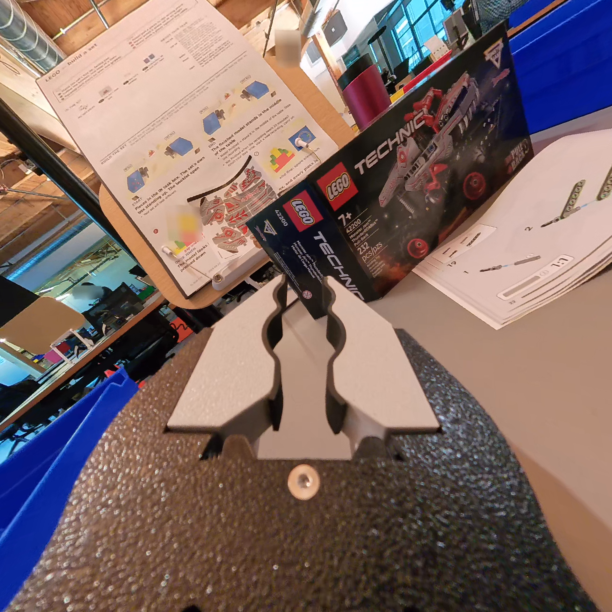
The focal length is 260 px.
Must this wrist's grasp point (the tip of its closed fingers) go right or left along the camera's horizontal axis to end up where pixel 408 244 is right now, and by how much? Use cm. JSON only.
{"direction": "right", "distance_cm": 10.7}

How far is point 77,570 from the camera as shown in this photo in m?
0.041

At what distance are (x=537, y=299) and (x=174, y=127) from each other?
45.7 centimetres

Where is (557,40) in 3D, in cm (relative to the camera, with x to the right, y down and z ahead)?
(27.2, -28.8, 27.8)

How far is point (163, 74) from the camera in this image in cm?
37.2

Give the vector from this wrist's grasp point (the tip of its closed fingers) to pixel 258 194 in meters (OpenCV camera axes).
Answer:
(-0.064, -0.133, 0.189)

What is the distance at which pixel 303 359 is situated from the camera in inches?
10.70

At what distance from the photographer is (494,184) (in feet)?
0.961

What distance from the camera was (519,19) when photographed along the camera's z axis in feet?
6.971

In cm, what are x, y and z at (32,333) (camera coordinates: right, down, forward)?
(-152.7, 15.6, 143.3)

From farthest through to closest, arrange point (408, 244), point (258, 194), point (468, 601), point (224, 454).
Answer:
point (258, 194)
point (408, 244)
point (224, 454)
point (468, 601)

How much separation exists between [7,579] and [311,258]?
266 mm

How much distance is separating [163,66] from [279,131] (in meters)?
0.204

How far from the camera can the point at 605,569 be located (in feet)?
0.269

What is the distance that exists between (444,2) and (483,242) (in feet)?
25.532

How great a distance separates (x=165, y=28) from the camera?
0.388m

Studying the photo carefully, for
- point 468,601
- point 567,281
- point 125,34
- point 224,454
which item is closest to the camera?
point 468,601

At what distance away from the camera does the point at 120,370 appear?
10.31 inches

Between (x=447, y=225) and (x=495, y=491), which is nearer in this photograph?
(x=495, y=491)

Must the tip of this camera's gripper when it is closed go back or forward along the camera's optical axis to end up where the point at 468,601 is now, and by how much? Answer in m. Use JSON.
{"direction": "back", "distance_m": 0.115}

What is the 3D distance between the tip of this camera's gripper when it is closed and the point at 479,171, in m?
0.264

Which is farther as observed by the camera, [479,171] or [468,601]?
[479,171]

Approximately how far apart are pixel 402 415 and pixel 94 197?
2.699 feet

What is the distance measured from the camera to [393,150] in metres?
0.238

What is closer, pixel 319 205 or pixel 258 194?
pixel 319 205

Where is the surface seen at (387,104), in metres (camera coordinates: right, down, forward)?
(0.129, -0.320, 0.409)

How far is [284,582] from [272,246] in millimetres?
262
